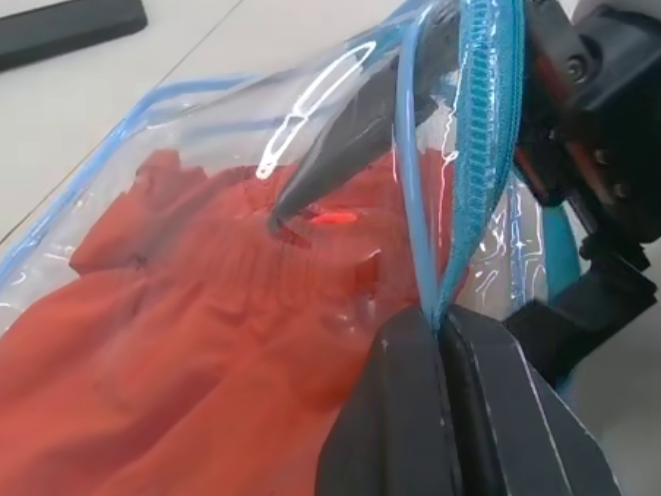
Question: Locate the cloth and estimate the distance from the camera (centimetres).
Answer: <165, 370>, 16.3 cm

Question: Would you say the point at <459, 95> or the point at <221, 293> is farther from the camera?
Answer: The point at <221, 293>

Question: Not the pixel distance, the real one: how far is the point at <427, 423> from the point at <242, 408>? I need it in centimetres.
Answer: 9.6 cm

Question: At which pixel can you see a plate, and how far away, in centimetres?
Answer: I don't see any plate in this image.

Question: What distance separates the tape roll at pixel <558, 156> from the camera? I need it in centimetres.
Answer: I don't see any tape roll in this image.

